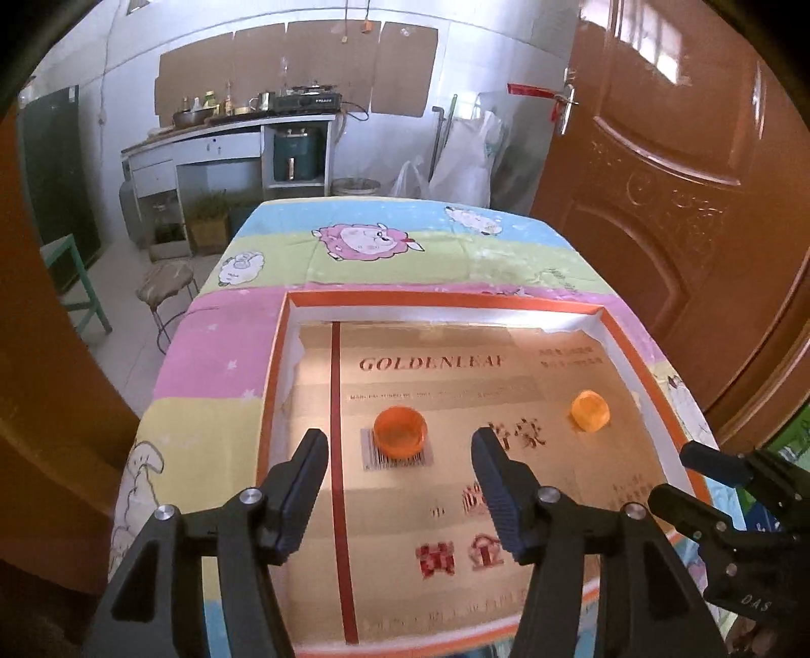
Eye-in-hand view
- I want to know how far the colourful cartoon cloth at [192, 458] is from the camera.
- The colourful cartoon cloth at [192, 458] sits about 149 mm away.
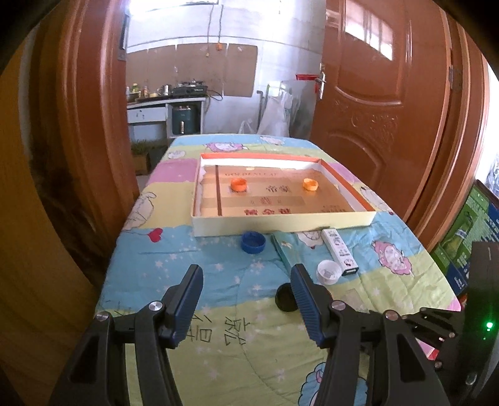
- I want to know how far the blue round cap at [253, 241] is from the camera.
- The blue round cap at [253, 241] sits about 241 mm away.
